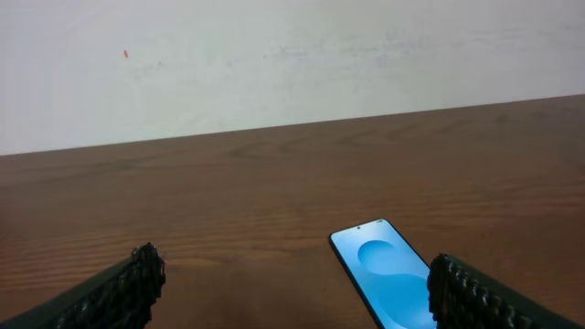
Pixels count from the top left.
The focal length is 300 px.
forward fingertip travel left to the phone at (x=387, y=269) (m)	0.144
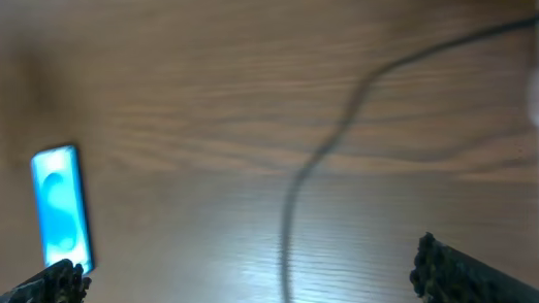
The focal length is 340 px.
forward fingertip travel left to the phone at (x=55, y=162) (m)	0.300
